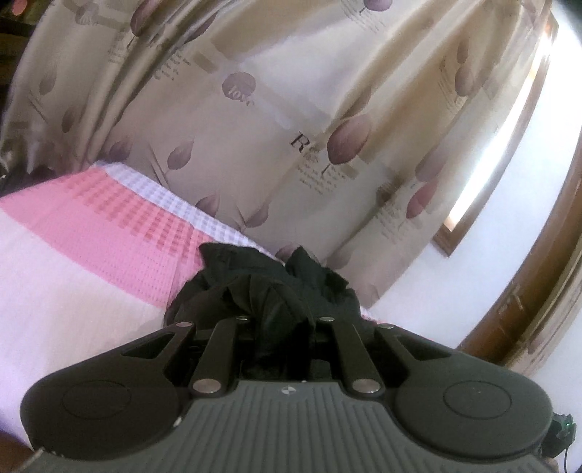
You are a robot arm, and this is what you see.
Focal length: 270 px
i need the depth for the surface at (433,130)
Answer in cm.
From the viewpoint of this photo, the surface at (433,130) is 63 centimeters away.

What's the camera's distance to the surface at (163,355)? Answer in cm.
The surface at (163,355) appears at a camera distance of 7 centimeters.

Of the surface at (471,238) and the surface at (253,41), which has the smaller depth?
In the comparison between the surface at (471,238) and the surface at (253,41), the closer to the camera is the surface at (253,41).

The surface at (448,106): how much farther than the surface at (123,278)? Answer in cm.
Relative to the surface at (123,278), the surface at (448,106) is further back by 31 centimeters.

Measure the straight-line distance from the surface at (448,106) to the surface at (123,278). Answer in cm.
A straight line from the surface at (448,106) to the surface at (123,278) would be 88 centimeters long.

